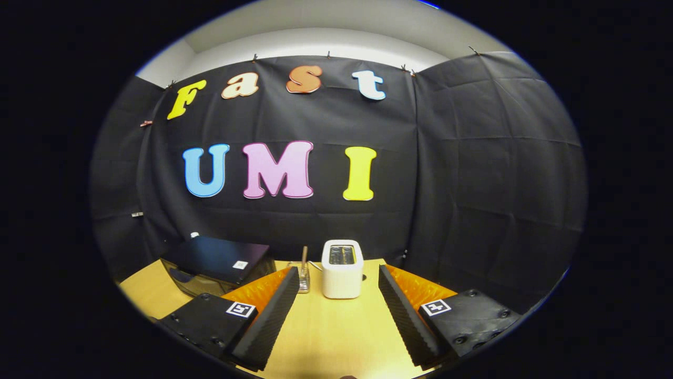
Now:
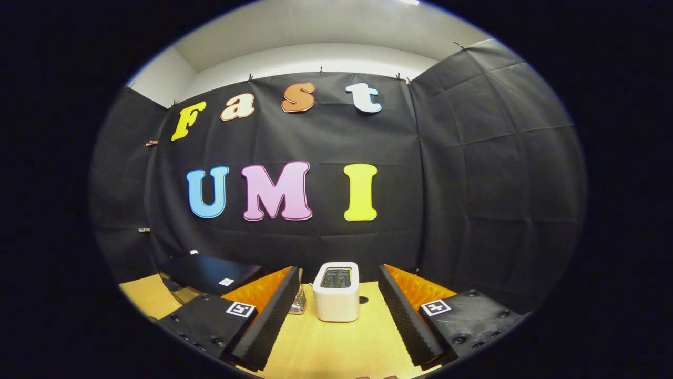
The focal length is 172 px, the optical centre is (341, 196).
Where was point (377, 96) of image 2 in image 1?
[381, 84]
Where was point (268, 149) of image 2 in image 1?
[271, 127]
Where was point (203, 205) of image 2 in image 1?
[200, 183]
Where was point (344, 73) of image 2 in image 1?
[351, 60]
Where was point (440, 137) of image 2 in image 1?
[438, 129]
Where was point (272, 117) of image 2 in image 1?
[276, 97]
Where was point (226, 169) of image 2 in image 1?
[226, 147]
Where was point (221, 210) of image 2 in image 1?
[220, 189]
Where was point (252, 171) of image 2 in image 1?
[253, 149]
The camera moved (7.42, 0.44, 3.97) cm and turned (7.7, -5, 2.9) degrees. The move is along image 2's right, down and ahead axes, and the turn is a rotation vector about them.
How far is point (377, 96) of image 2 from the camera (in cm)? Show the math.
Same point in image 1: (381, 84)
Lens distortion: too large to triangulate
Depth by eye ≈ 89.5 cm
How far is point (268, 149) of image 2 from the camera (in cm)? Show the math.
Same point in image 1: (271, 127)
Lens distortion: too large to triangulate
Depth by eye ≈ 80.9 cm
